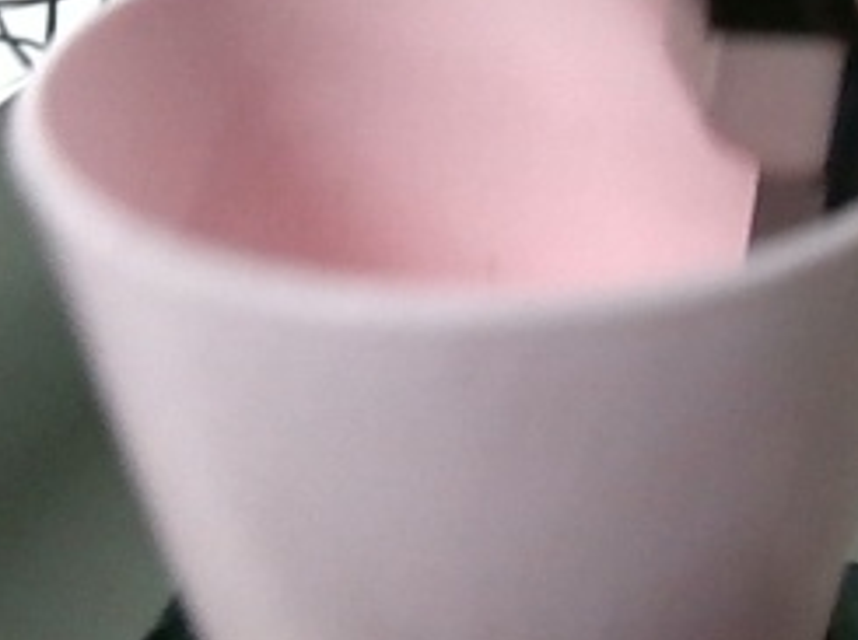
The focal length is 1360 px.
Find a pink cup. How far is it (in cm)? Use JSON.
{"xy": [506, 445], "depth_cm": 8.5}
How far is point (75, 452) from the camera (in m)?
0.58
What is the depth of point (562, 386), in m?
0.08
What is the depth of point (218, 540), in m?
0.10
